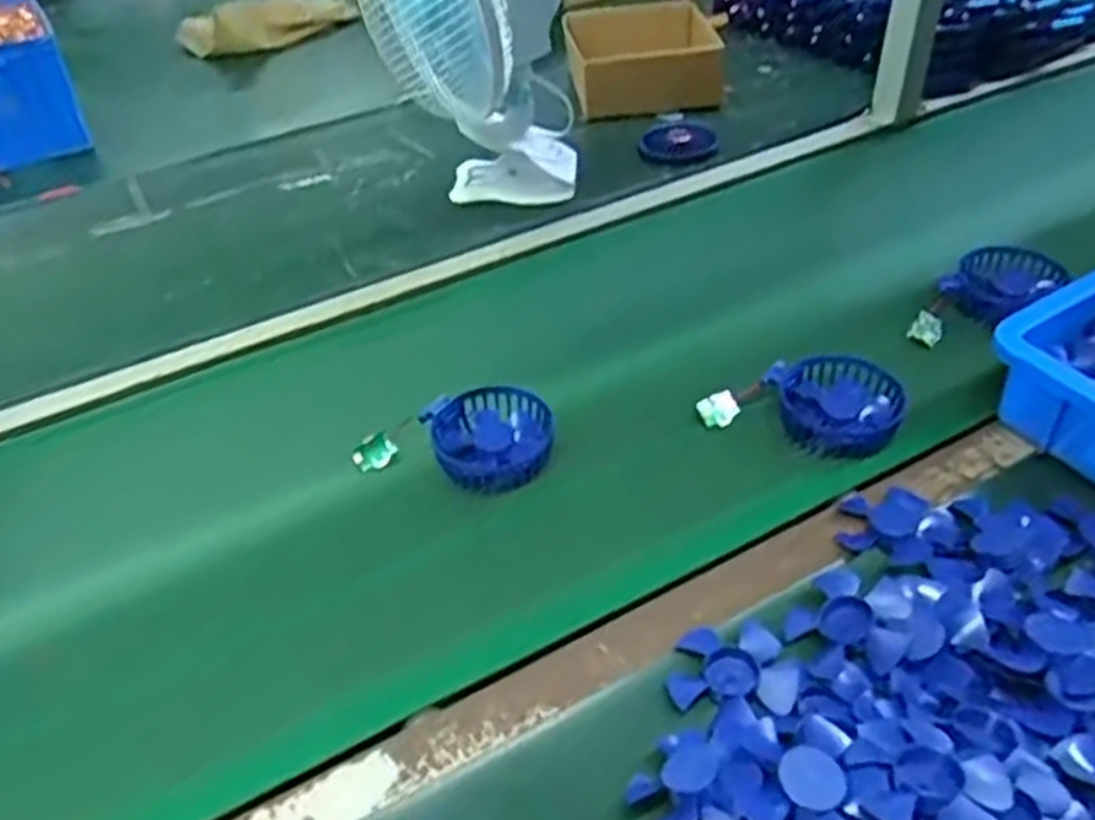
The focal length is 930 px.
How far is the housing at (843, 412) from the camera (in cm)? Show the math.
Opposite edges: (762, 382), (900, 382)
Actual size ~ 10.5 cm
Size in pixels = 900 - 762 = 138 px
Depth = focal length * actual size / size in pixels = 930 * 10.5 / 138 = 70.8 cm
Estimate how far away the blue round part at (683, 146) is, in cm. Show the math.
Opposite edges: (637, 144), (718, 144)
Actual size ~ 9.5 cm
Size in pixels = 718 - 637 = 81 px
Depth = focal length * actual size / size in pixels = 930 * 9.5 / 81 = 109.1 cm
